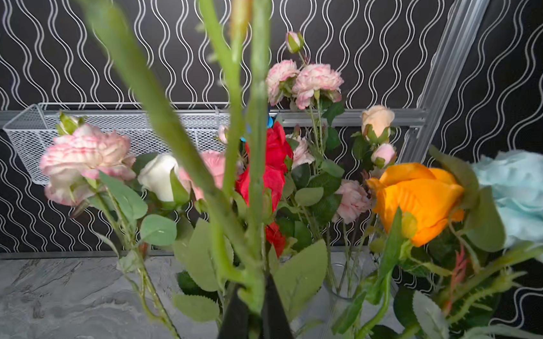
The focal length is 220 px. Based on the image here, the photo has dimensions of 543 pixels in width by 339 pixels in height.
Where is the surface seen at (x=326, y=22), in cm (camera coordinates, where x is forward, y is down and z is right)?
(43.0, -27.4, 10.7)

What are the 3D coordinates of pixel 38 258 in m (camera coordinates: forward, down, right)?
(0.573, 0.243, -0.678)

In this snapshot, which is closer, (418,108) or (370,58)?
(370,58)

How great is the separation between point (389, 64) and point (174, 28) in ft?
1.492

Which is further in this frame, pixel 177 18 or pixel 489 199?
pixel 177 18

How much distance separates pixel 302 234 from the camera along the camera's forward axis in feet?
1.057

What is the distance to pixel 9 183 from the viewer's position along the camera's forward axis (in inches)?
19.98

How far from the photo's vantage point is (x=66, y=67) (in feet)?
1.344

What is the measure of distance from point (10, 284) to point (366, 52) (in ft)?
3.334

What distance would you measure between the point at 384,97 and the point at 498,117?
0.186m

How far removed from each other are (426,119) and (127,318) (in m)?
0.806

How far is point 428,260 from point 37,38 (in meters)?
0.700

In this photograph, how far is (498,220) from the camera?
138 millimetres

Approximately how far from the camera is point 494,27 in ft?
1.311

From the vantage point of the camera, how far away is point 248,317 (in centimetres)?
7.2

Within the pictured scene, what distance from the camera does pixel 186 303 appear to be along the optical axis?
0.194 m

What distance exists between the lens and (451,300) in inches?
6.58

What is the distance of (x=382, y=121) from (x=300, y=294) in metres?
0.292

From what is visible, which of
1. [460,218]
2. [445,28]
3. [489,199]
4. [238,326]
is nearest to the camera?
[238,326]

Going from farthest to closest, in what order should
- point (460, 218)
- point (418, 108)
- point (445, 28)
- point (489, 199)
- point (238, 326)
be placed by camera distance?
point (418, 108) > point (445, 28) > point (460, 218) > point (489, 199) > point (238, 326)

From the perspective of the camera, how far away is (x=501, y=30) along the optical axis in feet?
1.280

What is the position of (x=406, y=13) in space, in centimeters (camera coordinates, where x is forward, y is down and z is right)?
(43.8, -28.7, 26.1)

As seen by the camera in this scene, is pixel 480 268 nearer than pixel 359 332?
Yes
